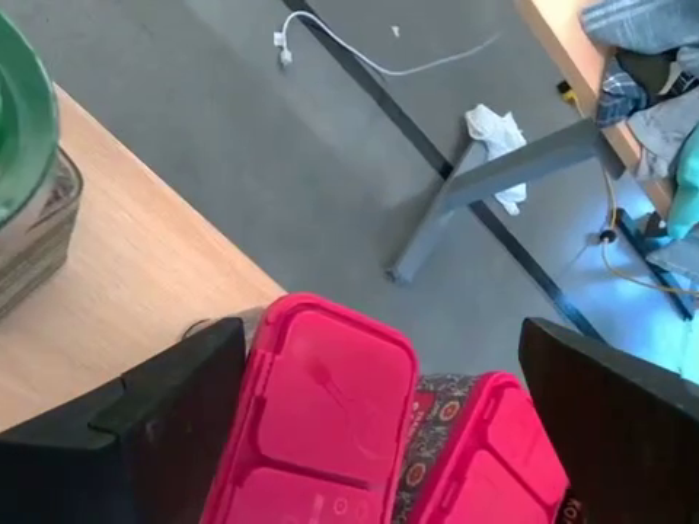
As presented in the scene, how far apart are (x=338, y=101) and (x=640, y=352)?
71.01 inches

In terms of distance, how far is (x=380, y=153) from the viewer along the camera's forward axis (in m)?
1.514

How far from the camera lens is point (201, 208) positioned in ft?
3.799

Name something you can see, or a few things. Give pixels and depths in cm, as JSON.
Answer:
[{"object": "pink-red boxes", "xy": [316, 408], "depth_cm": 10.9}]

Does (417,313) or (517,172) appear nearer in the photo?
(517,172)

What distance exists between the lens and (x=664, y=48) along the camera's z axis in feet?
2.329

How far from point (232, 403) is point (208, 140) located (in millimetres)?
1206

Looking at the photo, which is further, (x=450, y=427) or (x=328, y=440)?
(x=450, y=427)

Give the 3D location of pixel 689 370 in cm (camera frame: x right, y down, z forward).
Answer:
(171.7, 54.8, 240.3)

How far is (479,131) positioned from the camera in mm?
1727

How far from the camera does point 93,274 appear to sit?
16.3 cm

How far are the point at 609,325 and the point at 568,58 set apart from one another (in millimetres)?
1697

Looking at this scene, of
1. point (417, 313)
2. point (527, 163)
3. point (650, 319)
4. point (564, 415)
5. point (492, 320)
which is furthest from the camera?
point (650, 319)

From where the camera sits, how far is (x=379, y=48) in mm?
1597

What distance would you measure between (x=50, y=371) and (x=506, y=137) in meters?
1.854

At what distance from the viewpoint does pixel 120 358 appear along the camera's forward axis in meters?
0.163

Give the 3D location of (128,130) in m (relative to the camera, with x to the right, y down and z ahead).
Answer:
(-0.518, -0.310, 1.097)

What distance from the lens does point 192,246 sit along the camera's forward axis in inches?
7.22
